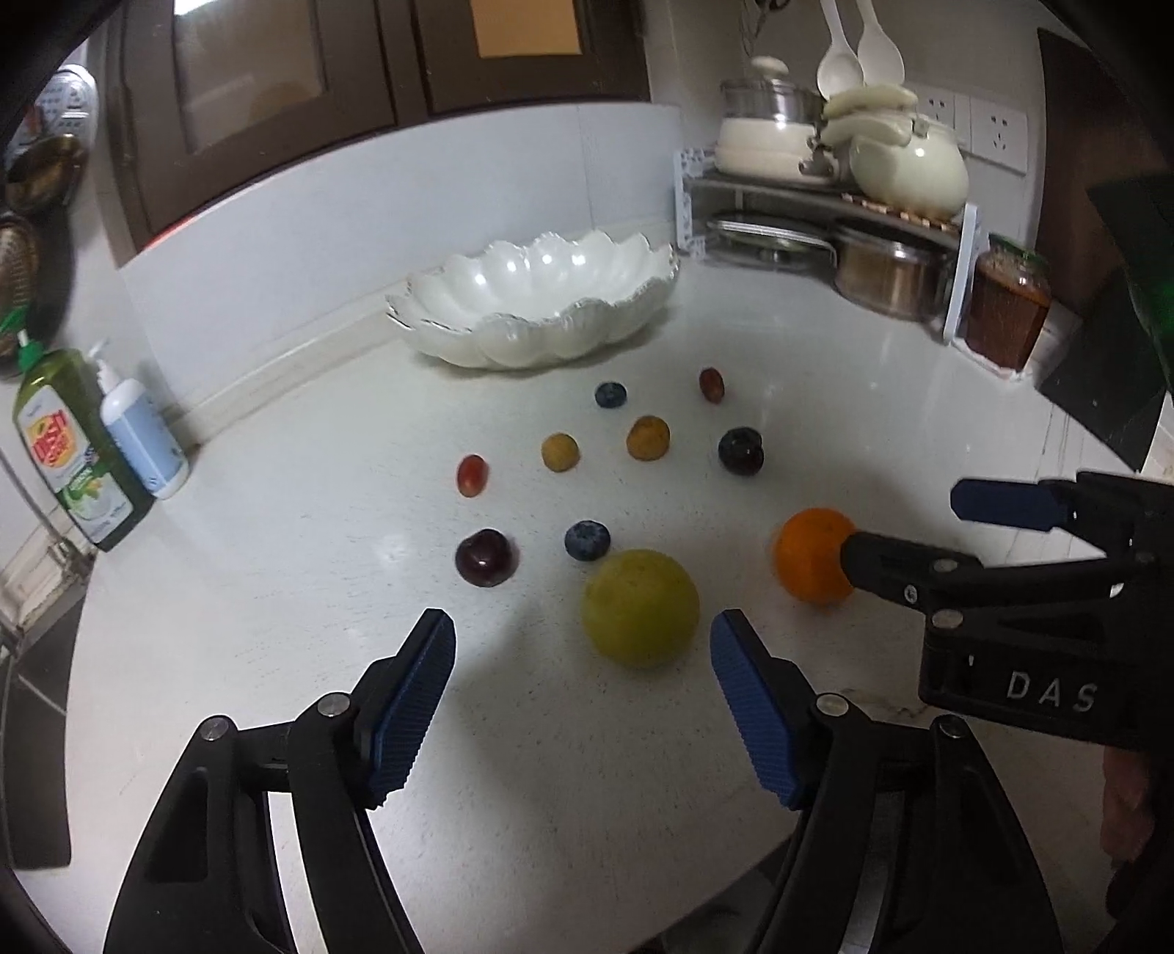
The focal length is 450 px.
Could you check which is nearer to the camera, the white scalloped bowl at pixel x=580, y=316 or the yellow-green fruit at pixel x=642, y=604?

yellow-green fruit

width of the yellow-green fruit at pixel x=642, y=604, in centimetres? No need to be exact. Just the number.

5

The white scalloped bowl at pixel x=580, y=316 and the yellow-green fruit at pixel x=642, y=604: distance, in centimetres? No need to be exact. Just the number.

22

